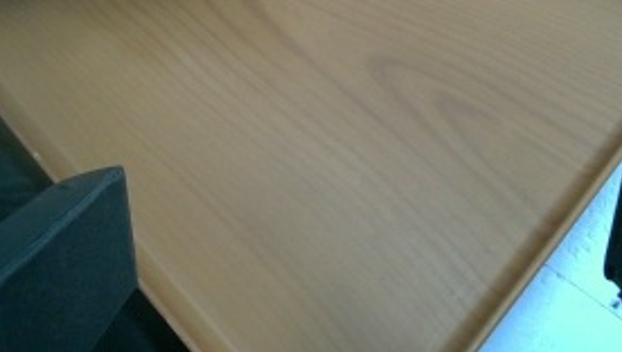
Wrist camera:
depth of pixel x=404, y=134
213 mm

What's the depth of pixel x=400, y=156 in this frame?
208 mm

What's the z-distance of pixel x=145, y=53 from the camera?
261 mm

